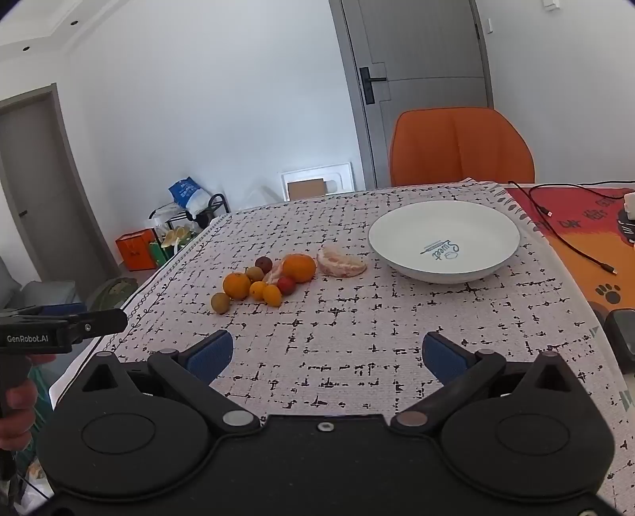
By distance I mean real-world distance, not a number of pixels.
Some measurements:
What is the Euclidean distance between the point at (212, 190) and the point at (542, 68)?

2.19 m

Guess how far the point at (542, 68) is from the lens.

0.78 m

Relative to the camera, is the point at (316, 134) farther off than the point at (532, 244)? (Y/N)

Y

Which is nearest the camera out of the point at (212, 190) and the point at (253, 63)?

the point at (253, 63)

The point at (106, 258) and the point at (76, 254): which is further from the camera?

the point at (106, 258)

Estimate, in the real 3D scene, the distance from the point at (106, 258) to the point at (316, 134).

2.26 m

